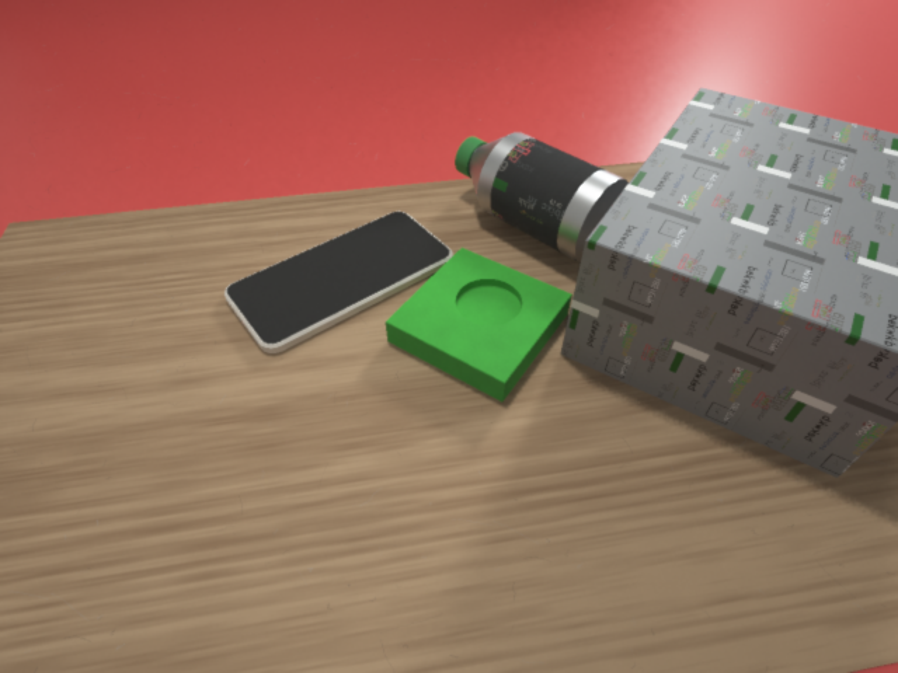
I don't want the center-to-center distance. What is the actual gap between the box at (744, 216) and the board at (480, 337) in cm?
1.1
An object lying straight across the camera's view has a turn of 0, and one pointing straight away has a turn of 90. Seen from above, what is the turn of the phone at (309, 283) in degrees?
38
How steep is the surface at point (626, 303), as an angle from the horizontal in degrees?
90
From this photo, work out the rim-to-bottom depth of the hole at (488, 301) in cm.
0.6
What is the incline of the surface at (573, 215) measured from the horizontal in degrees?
60
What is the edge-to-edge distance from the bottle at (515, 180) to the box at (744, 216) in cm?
1.2
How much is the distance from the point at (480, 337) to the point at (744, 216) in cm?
15.7
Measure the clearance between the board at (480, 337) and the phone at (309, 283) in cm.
0.7
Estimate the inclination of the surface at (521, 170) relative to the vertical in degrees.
51
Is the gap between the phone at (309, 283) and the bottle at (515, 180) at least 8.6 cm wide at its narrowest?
no
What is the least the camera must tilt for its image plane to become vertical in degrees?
48
